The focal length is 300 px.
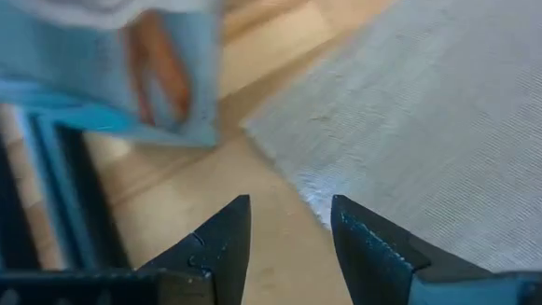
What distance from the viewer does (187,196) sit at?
15.7cm

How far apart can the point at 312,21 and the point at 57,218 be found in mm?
170

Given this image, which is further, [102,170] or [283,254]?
[102,170]

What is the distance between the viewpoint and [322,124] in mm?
148

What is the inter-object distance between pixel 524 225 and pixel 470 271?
0.328 feet

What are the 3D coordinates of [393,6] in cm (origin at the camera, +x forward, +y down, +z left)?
(14.9, -7.1, -6.0)

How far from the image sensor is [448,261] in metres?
0.062

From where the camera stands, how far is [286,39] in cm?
15.8

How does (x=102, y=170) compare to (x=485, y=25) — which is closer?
(x=485, y=25)

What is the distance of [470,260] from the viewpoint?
0.128m

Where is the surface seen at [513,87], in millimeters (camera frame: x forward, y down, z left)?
(134, -29, -107)

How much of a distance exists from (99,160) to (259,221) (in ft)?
0.328

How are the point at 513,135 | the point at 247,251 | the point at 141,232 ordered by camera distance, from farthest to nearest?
the point at 141,232, the point at 513,135, the point at 247,251

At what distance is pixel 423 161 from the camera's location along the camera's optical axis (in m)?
0.137

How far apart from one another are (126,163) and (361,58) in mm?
137

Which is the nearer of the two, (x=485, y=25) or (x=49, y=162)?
(x=485, y=25)

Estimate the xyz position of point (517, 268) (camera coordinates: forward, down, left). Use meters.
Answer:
(0.124, 0.047, -0.101)

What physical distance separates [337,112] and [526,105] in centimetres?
8.0

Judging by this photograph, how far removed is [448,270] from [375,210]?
0.270ft

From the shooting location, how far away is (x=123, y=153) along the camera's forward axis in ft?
0.551

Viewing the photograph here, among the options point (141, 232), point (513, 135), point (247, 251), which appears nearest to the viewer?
point (247, 251)

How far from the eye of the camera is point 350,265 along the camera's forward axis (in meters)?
0.088

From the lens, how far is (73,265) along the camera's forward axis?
5.88 inches
